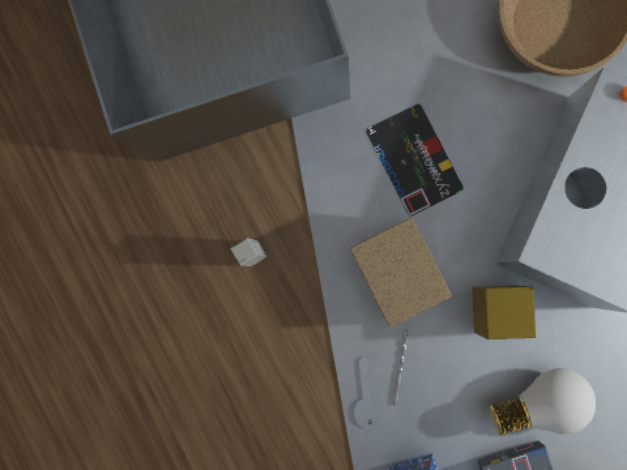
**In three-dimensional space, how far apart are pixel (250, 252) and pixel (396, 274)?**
About 0.116 m.

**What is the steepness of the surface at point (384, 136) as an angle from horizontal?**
About 0°.

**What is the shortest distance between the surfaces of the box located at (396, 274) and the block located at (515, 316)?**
About 0.024 m.

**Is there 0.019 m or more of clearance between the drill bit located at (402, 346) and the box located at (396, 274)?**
Nope.

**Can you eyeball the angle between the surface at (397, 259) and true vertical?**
About 90°.

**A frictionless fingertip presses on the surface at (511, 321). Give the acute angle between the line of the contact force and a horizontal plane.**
About 90°.

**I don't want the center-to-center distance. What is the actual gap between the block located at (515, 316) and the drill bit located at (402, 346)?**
About 0.057 m.

